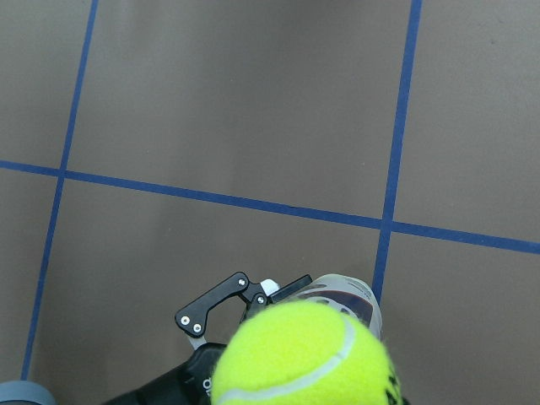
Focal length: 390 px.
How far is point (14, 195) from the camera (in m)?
0.516
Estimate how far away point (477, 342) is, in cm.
34.9
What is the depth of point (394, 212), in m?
0.379
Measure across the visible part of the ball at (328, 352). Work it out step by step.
Real size ~ 6.3 cm
Opposite edges: (224, 352), (386, 352)
Apparent size = 386 - 224 = 162 px
